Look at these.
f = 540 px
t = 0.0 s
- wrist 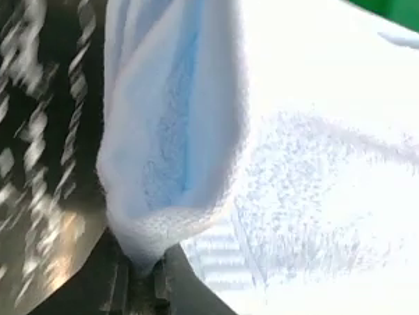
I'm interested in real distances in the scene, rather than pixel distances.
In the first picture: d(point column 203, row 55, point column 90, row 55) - 22.3 cm.
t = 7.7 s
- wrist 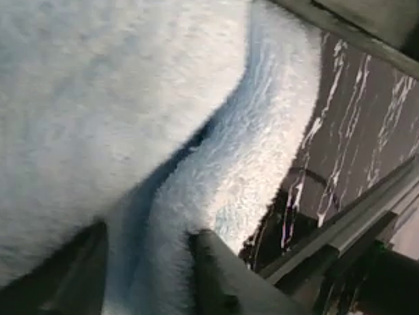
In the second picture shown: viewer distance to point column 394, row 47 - 17.0 cm.
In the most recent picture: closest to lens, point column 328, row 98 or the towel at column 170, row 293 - The towel at column 170, row 293.
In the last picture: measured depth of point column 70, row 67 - 11.3 cm.
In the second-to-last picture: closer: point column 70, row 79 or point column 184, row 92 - Point column 184, row 92.
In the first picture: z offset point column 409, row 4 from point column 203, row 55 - 47.2 cm.
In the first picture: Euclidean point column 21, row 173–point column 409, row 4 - 46.9 cm.
